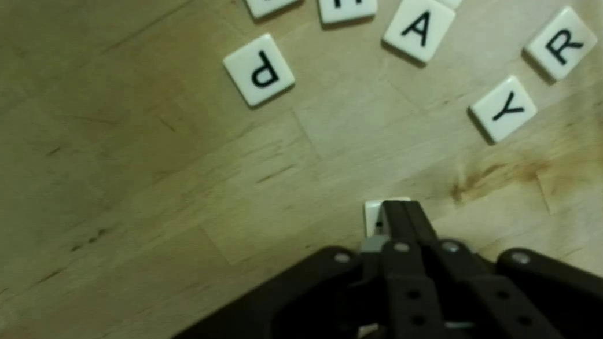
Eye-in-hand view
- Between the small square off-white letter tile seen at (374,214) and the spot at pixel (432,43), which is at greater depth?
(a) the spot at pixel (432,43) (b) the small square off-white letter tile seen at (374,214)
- b
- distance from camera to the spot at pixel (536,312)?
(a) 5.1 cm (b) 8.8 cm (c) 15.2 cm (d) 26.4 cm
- b
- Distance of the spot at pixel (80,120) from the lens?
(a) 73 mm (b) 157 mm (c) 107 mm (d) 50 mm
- b
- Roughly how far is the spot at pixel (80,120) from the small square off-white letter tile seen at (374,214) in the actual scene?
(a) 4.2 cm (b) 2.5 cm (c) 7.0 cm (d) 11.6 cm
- d
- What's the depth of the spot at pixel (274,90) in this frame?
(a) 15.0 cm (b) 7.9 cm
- a
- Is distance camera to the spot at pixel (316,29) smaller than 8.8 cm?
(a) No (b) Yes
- a
